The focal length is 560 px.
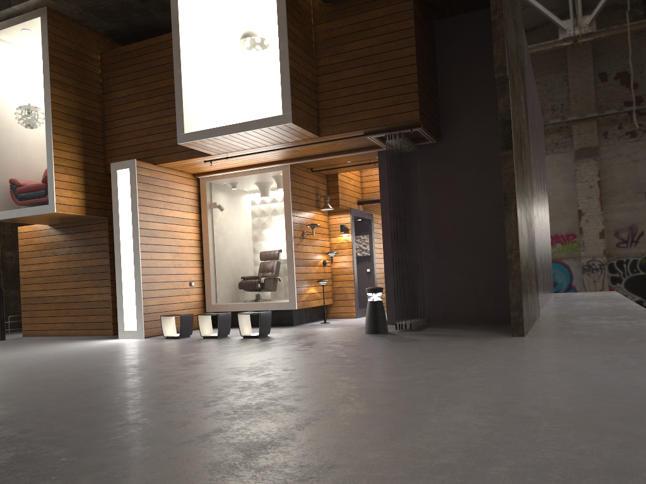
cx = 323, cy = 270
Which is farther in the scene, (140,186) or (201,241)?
(201,241)

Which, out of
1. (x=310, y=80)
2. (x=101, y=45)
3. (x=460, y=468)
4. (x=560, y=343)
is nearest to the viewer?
(x=460, y=468)

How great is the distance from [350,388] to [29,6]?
9146 mm

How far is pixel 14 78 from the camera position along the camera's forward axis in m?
10.5

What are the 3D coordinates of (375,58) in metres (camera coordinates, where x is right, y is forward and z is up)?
(0.78, 8.31, 3.15)

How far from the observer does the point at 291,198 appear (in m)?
10.3

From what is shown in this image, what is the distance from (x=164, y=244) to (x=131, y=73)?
320cm

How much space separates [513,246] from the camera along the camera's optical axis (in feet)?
22.8

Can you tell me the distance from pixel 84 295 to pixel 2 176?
2.59m

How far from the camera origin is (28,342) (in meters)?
10.0

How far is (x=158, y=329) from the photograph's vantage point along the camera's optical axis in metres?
9.86

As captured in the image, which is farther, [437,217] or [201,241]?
[201,241]

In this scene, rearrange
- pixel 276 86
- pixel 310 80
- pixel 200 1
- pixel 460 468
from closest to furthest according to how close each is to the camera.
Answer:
pixel 460 468, pixel 310 80, pixel 200 1, pixel 276 86

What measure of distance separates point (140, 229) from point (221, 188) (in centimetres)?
242

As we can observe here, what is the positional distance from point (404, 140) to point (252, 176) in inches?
137

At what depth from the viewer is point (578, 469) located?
2.29 metres

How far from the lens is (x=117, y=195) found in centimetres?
975

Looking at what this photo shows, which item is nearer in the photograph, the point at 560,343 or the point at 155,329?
the point at 560,343

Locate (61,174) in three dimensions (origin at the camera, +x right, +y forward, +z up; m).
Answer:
(-4.49, 9.60, 1.63)

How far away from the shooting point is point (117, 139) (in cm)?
1039

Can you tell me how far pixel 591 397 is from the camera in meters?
3.53

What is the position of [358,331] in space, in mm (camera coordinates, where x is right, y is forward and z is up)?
(546, 8719, -967)

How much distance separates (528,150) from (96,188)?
7.81 m
